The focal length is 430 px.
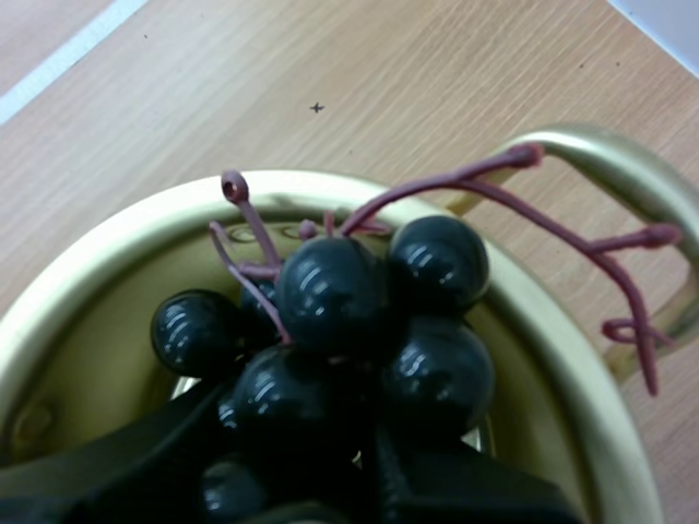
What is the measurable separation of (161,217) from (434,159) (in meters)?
0.110

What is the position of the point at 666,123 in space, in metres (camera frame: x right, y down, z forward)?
(0.121, -0.055, 0.161)

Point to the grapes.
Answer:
[350,317]

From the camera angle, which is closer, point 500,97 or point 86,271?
point 86,271

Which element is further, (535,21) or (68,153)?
(68,153)

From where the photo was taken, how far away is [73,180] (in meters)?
0.192

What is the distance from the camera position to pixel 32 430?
0.115 m

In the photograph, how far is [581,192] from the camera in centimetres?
16.2

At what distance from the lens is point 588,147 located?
0.075 meters

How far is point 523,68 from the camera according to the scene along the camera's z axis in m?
0.172

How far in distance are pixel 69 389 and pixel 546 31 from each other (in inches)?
8.50

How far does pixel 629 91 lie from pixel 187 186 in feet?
0.555

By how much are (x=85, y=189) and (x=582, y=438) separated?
0.210 metres

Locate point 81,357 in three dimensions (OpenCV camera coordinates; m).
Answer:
(-0.078, 0.026, 0.120)

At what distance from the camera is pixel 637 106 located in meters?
0.164

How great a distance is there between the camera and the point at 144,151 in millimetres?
189

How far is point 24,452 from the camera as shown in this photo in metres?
0.115

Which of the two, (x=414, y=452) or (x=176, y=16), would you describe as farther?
(x=176, y=16)
